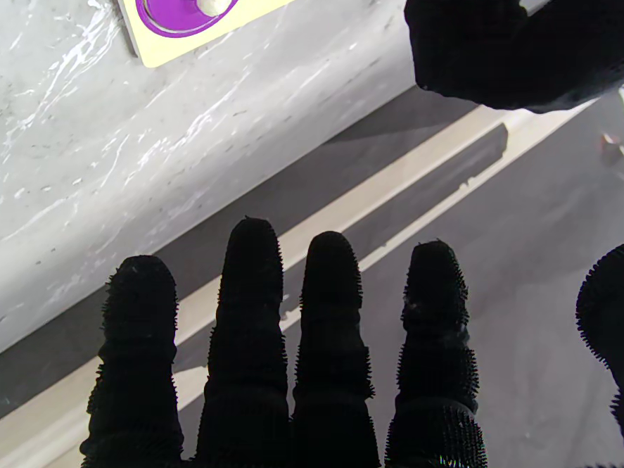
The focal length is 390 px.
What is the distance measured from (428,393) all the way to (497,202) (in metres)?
0.560

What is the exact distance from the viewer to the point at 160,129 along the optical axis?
22.8cm

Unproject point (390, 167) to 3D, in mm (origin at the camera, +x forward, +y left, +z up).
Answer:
(552, -114, 94)

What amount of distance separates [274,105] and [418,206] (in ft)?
1.046

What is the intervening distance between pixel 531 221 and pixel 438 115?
0.740 ft

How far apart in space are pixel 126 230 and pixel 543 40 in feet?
1.057

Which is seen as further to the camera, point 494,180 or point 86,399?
point 494,180

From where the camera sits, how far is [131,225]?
1.099 feet

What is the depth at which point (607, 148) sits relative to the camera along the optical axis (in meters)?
0.649

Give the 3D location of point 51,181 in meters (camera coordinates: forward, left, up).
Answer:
(0.203, 0.134, 0.027)

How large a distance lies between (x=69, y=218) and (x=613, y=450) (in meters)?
0.799

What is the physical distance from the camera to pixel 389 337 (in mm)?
533

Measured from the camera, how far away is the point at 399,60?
419mm

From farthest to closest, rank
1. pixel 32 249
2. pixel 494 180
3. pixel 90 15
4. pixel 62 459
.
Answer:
pixel 494 180
pixel 62 459
pixel 32 249
pixel 90 15

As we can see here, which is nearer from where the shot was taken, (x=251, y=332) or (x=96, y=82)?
(x=251, y=332)

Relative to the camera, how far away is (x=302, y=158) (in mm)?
521

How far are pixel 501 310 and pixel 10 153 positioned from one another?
601 mm

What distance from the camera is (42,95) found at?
0.495 ft

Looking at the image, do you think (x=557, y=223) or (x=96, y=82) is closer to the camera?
(x=96, y=82)

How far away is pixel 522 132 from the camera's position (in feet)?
2.003

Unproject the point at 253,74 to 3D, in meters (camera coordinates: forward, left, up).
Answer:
(0.243, 0.036, 0.098)

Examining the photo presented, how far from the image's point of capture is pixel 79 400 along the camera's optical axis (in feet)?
1.325

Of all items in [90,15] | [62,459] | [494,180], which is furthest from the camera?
[494,180]
